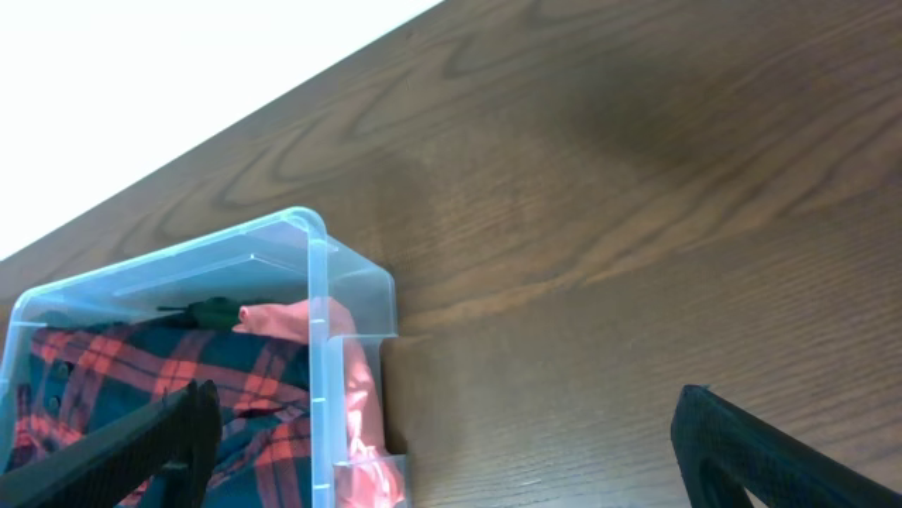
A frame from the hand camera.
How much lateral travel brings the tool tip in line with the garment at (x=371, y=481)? Best guess: 6.1 centimetres to the left.
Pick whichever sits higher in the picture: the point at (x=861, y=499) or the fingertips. In the picture, the fingertips appear higher than the point at (x=861, y=499).
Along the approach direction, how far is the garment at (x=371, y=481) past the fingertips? 17.9 centimetres along the approach axis.
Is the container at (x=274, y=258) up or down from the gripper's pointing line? You'd move down.
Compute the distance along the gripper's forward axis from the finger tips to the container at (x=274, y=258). 29.8 centimetres or so.
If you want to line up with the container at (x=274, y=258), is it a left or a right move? Left.
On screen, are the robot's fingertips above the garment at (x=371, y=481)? Yes.
